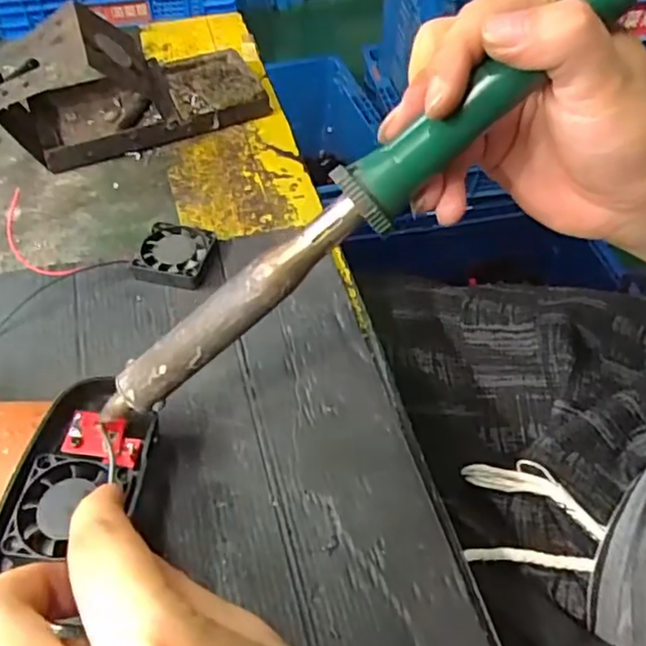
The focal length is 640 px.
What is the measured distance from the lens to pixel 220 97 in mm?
443

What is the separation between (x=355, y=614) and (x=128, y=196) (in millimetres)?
286

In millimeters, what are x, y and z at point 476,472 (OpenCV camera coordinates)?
(91, 88, 386)

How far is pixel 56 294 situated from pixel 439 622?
25.2 centimetres

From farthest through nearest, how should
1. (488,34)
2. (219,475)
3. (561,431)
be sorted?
(561,431)
(219,475)
(488,34)

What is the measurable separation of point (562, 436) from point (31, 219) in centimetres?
34.9

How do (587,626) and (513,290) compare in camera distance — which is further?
(513,290)

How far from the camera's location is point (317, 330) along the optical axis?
345mm

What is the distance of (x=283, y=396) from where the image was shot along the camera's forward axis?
1.061 ft

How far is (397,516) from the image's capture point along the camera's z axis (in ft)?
0.944

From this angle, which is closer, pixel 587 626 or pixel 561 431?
pixel 587 626

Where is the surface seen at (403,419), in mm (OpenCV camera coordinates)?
(40, 47, 319)

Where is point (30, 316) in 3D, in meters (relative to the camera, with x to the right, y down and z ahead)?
(-0.159, -0.004, 0.344)

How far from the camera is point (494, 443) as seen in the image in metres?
0.403

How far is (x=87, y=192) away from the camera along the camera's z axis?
1.356ft

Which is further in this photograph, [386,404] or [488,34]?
[386,404]

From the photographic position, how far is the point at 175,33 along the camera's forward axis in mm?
526

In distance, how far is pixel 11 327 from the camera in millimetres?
340

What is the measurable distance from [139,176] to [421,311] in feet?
0.692

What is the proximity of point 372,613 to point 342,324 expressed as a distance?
0.475ft

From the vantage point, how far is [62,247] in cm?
38.4

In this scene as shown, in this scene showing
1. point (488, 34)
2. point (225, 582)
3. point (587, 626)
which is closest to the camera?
point (488, 34)

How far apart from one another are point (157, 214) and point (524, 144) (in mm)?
232
